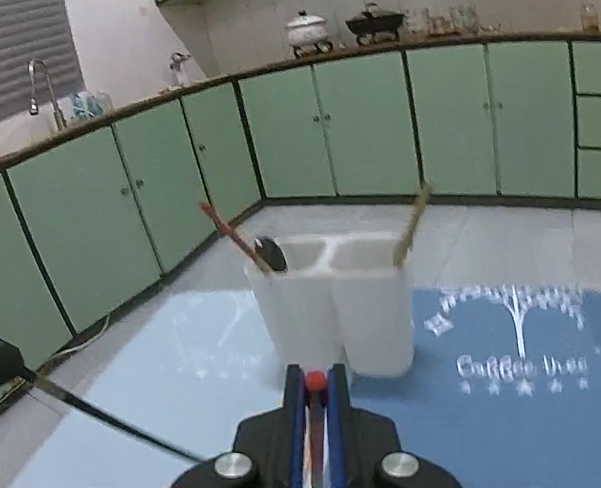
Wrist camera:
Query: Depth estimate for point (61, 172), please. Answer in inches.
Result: Roughly 57.9 inches.
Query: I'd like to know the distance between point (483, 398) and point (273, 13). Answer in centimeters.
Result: Roughly 273.8 centimeters.
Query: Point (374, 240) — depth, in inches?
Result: Roughly 16.8 inches.
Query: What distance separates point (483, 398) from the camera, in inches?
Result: Roughly 14.2 inches.
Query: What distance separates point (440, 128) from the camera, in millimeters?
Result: Roughly 1902 millimeters.
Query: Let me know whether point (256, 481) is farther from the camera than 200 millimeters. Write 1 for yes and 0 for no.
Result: 0
